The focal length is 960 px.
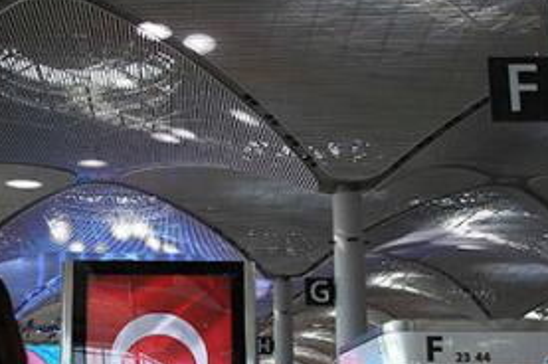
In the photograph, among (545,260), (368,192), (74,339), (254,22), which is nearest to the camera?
(74,339)

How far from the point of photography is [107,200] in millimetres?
40591

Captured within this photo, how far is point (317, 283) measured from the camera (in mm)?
34062

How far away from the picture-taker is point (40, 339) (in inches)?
2055

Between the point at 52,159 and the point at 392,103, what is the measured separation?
39.8ft

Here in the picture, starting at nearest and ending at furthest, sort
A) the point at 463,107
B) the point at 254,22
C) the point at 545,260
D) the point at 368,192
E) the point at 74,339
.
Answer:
the point at 74,339
the point at 254,22
the point at 463,107
the point at 368,192
the point at 545,260

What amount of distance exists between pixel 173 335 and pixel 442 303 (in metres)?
63.8

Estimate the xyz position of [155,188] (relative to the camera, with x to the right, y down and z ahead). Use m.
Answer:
(-4.78, 0.27, 38.77)

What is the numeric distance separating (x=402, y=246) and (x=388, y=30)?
28.3m

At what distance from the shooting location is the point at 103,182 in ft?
124

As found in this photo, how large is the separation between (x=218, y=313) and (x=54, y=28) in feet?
65.1

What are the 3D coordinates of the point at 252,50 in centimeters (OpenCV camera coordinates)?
(-59, -332, 2503)

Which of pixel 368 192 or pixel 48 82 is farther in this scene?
pixel 368 192

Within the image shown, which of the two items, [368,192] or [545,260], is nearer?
[368,192]

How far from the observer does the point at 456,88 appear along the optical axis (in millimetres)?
27656

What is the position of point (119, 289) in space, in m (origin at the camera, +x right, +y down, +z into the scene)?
(-0.81, 0.56, 5.01)

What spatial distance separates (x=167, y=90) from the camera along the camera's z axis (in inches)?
1071

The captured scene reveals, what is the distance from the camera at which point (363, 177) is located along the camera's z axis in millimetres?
33367

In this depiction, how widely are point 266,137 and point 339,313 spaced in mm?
7617

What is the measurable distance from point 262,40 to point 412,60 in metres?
4.04

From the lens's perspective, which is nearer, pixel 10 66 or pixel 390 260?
pixel 10 66

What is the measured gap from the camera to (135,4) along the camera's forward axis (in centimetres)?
2266

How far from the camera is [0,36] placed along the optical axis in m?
24.0
